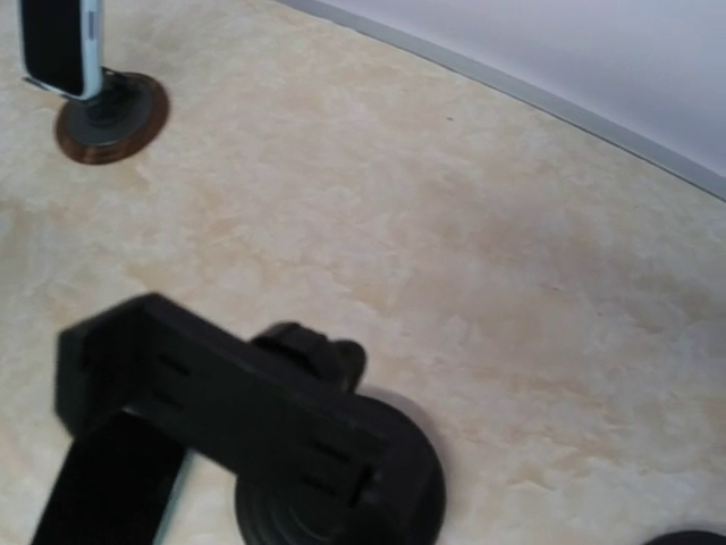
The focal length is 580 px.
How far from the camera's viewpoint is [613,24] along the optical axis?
1.277 feet

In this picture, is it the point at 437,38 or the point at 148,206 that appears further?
the point at 437,38

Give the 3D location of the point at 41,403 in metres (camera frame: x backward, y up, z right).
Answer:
(-0.324, -0.080, -0.194)

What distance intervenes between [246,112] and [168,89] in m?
0.074

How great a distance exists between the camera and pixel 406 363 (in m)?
0.341

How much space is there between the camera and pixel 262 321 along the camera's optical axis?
13.87 inches

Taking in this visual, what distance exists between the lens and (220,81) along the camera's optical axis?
44.8cm

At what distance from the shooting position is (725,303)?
362 mm

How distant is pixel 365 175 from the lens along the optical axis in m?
0.405

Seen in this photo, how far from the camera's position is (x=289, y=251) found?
0.375 metres

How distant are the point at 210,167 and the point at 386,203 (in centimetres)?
12.9

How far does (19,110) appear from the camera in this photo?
0.435 meters

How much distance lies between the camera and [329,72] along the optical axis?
45.3cm

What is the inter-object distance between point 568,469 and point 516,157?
22.4cm

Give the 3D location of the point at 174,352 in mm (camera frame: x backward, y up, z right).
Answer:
(-111, -16, -36)

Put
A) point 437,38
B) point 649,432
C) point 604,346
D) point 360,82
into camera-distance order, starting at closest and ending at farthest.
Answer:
1. point 649,432
2. point 604,346
3. point 360,82
4. point 437,38

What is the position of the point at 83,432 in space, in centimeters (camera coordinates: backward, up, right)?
(-10.7, -3.2, -5.5)

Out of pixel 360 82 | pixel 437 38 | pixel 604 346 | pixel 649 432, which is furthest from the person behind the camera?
pixel 437 38

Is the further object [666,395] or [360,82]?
[360,82]

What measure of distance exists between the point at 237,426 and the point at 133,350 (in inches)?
1.06

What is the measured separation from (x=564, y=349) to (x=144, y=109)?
34.7 cm

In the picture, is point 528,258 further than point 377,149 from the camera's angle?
No

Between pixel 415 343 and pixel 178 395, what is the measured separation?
0.246 metres
